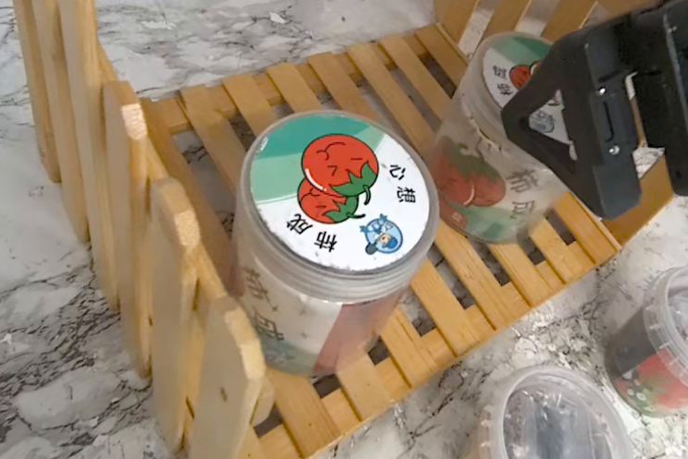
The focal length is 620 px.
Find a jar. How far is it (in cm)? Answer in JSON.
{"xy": [333, 225], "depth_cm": 24.0}
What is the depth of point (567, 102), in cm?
21.6
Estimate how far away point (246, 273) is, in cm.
25.7
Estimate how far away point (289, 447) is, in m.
0.276
